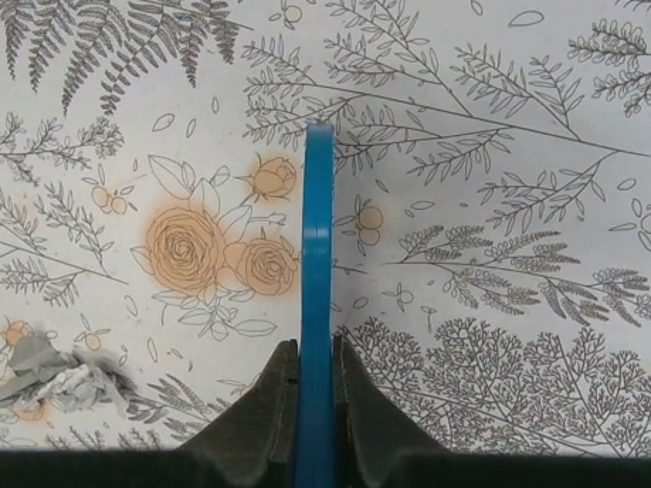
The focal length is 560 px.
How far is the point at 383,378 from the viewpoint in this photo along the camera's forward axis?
0.248 meters

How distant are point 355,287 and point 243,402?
14.6 cm

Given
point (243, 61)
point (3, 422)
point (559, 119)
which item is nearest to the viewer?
point (559, 119)

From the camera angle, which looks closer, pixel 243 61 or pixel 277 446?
pixel 277 446

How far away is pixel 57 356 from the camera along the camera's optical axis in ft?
0.951

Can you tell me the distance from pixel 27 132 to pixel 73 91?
33 millimetres

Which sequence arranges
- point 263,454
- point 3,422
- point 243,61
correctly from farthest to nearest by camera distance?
point 3,422 > point 243,61 > point 263,454

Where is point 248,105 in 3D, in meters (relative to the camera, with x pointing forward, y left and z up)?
(0.236, 0.032, 0.057)

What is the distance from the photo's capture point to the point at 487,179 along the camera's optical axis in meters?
0.218

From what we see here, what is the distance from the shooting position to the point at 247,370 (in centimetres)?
26.5

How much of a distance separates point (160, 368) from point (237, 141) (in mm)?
121

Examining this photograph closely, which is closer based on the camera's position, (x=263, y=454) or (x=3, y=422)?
(x=263, y=454)

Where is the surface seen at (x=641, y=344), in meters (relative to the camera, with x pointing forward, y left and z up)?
(0.217, -0.125, -0.040)

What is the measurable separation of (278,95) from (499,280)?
0.117 m

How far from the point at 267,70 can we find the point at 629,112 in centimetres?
13.7

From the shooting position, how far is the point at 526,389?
23.2 centimetres

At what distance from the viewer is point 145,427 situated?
0.948ft

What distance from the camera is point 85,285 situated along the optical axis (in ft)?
0.911

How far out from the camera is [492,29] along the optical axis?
207 millimetres

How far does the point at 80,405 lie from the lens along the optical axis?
0.919 ft

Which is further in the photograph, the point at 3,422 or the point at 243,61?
the point at 3,422

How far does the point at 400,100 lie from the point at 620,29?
0.079m

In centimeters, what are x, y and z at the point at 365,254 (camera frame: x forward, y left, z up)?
(23.7, -1.7, -0.5)
